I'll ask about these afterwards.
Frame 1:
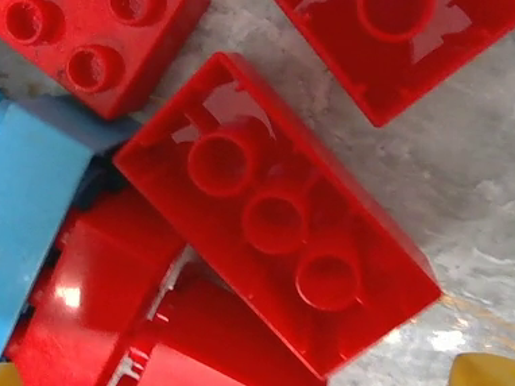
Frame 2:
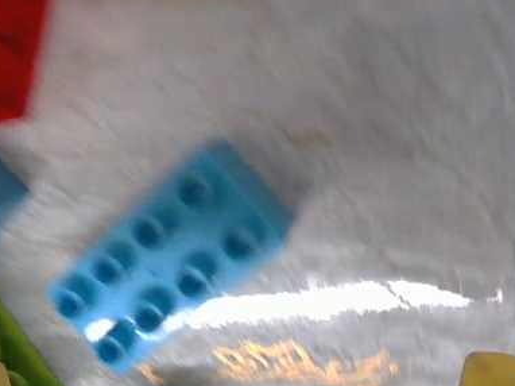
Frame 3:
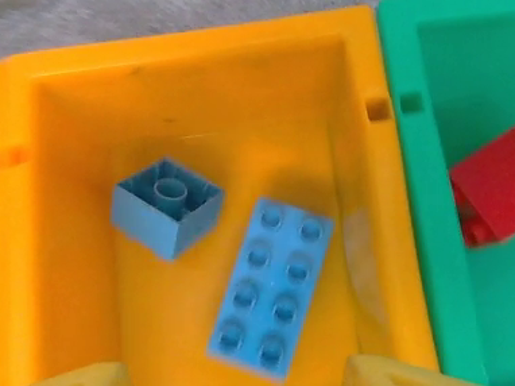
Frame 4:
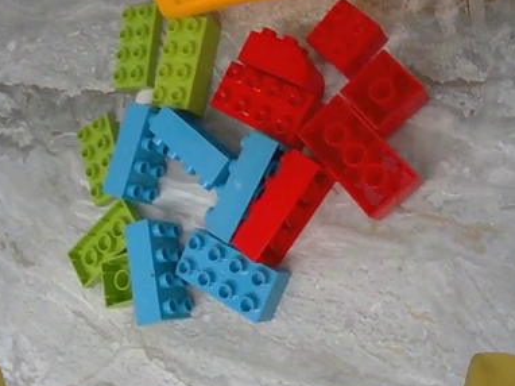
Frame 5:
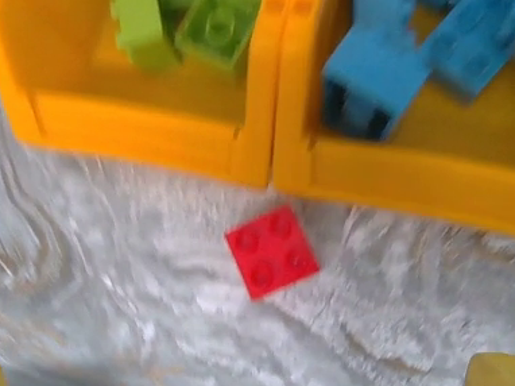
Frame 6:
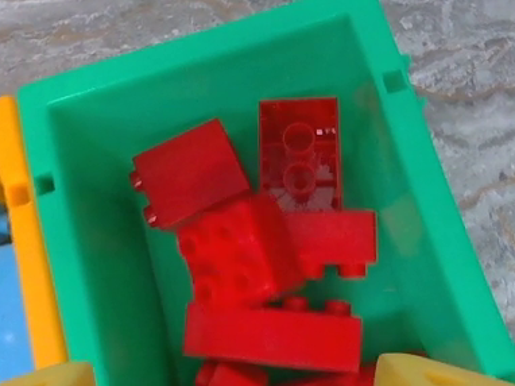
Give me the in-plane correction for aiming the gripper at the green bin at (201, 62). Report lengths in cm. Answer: Left: 1.0 cm, up: 3.5 cm.
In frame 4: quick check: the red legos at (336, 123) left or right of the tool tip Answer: Right.
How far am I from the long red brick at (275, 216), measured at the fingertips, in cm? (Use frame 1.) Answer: 3.3 cm.
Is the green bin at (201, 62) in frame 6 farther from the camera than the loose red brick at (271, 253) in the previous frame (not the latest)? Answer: No.
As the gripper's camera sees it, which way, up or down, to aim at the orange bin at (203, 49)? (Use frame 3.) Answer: Up.
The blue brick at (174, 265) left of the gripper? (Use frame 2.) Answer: Yes.
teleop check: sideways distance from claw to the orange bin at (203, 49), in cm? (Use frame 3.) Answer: Left: 0.9 cm.
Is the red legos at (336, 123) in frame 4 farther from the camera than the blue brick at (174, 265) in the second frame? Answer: Yes.
